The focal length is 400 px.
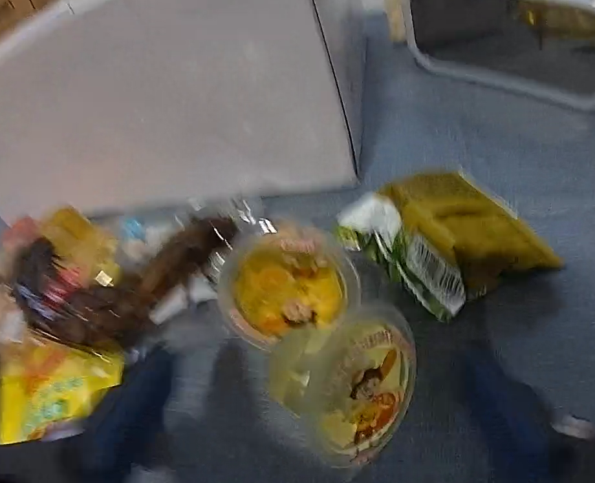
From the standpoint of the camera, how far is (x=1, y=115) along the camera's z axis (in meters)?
0.17

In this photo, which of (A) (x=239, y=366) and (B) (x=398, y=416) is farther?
(A) (x=239, y=366)

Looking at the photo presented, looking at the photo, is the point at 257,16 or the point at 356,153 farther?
the point at 356,153

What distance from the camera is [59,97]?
0.522 ft

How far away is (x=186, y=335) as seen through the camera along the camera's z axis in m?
0.15

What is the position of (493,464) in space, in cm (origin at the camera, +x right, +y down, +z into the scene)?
(5.7, 6.7, 9.4)

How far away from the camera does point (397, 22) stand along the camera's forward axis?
0.856 ft

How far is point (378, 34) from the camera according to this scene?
0.29 metres

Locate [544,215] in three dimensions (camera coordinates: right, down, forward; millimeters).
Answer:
(103, -11, 143)

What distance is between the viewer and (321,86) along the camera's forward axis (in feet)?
0.47

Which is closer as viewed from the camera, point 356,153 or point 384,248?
point 384,248

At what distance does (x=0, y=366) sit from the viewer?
140mm

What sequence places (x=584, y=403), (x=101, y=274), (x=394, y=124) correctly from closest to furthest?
1. (x=584, y=403)
2. (x=101, y=274)
3. (x=394, y=124)

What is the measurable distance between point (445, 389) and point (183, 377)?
9.5 cm

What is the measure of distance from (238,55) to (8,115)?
0.14 meters

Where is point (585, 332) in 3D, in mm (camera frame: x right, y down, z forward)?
(99, 32, 108)

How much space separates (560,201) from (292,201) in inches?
4.89

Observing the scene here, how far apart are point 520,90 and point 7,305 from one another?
0.30 m

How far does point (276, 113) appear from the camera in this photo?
0.16 m

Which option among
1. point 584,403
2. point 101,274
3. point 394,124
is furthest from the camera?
point 394,124

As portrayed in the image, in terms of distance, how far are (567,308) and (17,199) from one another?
0.32 meters

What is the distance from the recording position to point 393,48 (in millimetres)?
272

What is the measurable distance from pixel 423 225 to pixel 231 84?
9.1cm
